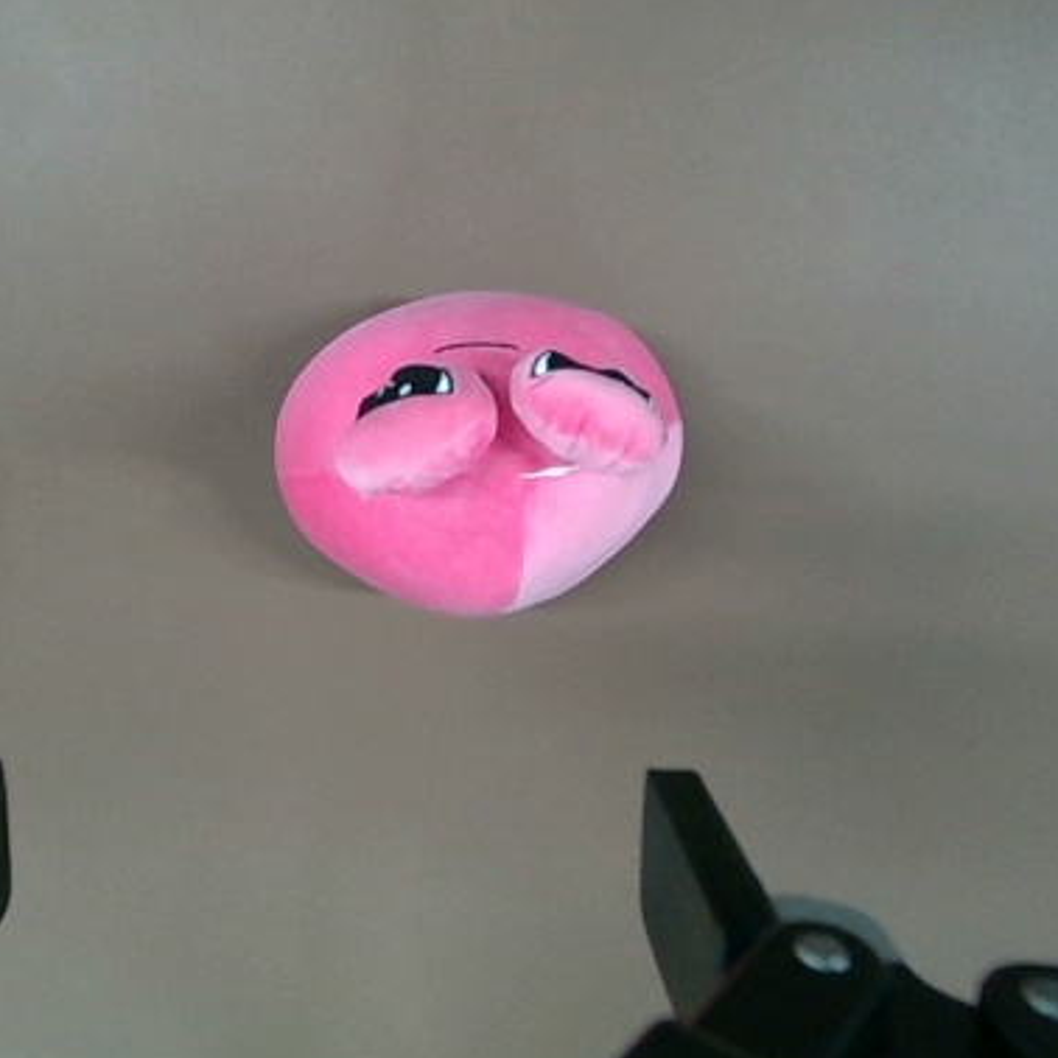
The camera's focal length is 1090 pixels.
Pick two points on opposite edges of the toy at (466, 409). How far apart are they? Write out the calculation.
True size ≈ 13.5 cm
Edges: (430, 299), (531, 602)
Size in pixels = √((531 − 430)² + (602 − 299)²) = 319 px
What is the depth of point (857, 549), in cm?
57.8
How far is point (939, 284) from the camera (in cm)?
55.6
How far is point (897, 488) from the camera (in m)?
0.573
